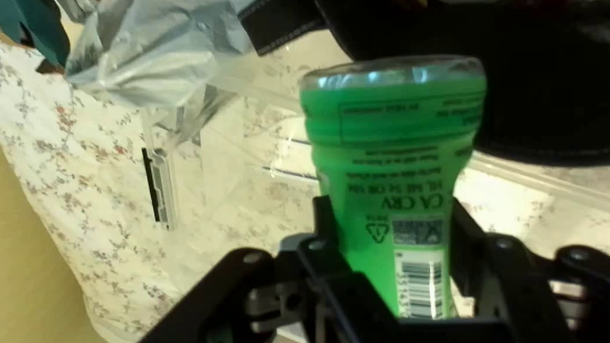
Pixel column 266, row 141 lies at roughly 758 mm from the camera.
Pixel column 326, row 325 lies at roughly 101 mm from the camera.
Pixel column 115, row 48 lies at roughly 341 mm from the camera.
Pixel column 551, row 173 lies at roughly 602 mm from the camera.
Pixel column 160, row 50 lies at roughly 346 mm from the camera.
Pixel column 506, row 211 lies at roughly 668 mm from the camera.
